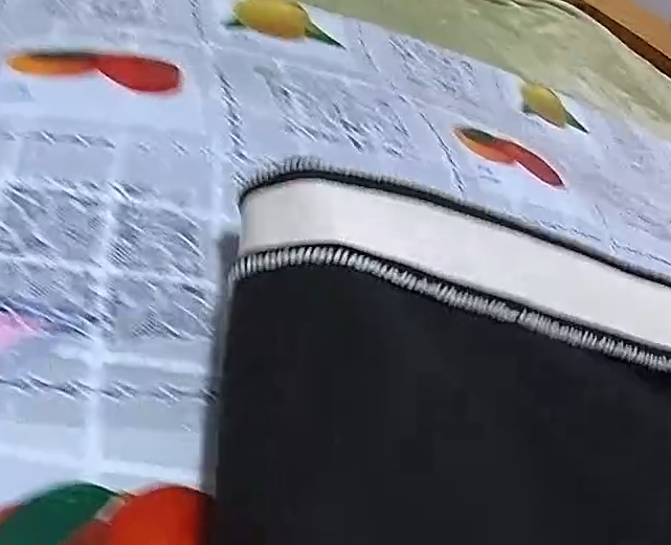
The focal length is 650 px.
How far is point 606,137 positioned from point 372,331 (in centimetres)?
46.6

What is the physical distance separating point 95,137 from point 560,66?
64.6 centimetres

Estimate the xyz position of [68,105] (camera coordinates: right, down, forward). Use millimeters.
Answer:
(-113, -78, 261)

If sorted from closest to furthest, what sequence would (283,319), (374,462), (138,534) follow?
1. (138,534)
2. (374,462)
3. (283,319)

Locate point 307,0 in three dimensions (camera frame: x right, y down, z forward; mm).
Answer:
(-16, -232, 511)

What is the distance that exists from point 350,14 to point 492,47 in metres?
0.194

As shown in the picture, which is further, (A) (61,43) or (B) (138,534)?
(A) (61,43)

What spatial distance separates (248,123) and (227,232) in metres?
0.082

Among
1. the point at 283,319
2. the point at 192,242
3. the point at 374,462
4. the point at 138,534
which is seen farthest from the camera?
the point at 192,242

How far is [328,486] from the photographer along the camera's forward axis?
6.45 inches

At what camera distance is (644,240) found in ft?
1.438

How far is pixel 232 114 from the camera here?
1.002ft

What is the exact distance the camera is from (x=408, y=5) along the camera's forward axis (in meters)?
0.626

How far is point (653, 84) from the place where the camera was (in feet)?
3.377

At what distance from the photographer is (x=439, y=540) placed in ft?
0.546

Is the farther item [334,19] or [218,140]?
[334,19]

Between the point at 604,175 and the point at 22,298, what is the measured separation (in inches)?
17.77

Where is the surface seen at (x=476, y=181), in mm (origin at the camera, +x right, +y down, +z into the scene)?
(81, -54, 363)

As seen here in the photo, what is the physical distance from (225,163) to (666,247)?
35.2 cm

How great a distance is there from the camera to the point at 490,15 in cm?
76.6

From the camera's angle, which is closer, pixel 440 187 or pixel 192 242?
pixel 192 242

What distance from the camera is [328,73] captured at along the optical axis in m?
0.391

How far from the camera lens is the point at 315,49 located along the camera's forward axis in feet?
1.367
